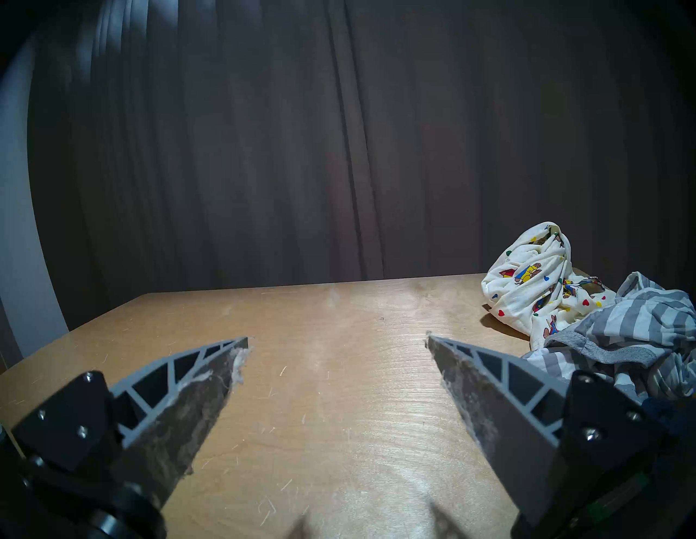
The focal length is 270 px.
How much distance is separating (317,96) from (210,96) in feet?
1.632

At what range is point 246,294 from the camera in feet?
2.237

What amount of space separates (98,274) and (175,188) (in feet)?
3.117

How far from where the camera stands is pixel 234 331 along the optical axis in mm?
483

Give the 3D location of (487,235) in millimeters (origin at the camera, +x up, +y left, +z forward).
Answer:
(132, -576, 1022)

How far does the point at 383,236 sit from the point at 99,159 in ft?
5.438

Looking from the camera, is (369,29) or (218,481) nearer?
(218,481)

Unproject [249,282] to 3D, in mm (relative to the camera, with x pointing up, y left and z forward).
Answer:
(-67, 454, 1259)

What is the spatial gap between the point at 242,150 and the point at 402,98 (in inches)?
26.73

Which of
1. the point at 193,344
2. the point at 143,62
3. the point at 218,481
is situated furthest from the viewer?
the point at 143,62

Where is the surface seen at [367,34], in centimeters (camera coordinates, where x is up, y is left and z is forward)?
(89.4, -8.9, 88.5)

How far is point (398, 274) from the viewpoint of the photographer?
112.4 centimetres

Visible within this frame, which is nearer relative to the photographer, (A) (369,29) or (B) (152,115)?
(A) (369,29)

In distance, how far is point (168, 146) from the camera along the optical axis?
114.2 centimetres

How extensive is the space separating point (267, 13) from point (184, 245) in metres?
1.123

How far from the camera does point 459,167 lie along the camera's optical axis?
970 millimetres

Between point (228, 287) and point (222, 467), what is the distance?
1.183 m

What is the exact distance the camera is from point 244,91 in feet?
3.308

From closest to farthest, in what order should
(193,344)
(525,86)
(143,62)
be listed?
1. (193,344)
2. (525,86)
3. (143,62)

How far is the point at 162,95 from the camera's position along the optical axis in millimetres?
1078

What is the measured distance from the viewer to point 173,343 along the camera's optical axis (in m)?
0.461

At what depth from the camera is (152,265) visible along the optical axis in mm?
1357

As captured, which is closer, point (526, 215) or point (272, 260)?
point (526, 215)
